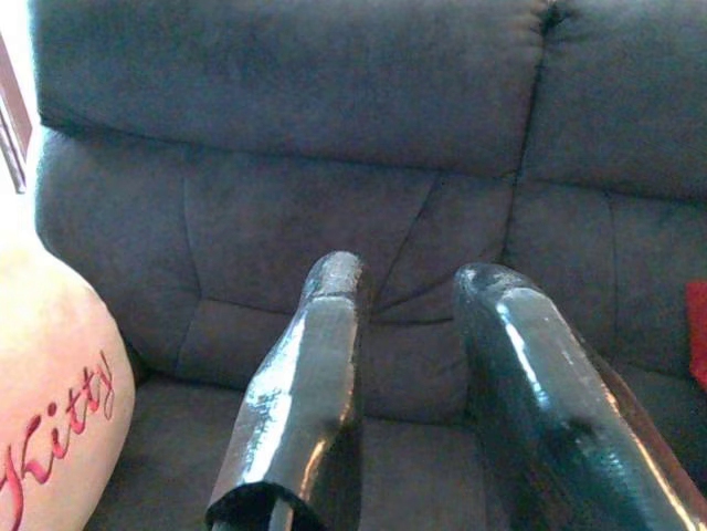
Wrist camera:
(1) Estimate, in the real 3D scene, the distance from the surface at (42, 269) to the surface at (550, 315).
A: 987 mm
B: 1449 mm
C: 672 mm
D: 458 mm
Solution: D
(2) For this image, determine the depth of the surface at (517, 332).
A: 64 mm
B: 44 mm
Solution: A
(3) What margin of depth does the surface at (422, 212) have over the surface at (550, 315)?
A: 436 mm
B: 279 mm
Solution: A
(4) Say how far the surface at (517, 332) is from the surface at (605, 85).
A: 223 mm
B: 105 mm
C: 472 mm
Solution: C
